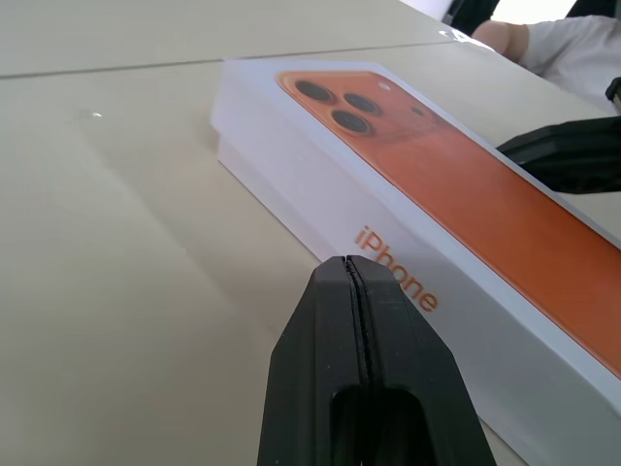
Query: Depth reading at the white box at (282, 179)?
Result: 5.2 inches
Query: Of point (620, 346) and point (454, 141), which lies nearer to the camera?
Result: point (620, 346)
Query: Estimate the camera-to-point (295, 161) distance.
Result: 4.9 inches
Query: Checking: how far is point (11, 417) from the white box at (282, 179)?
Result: 3.7 inches
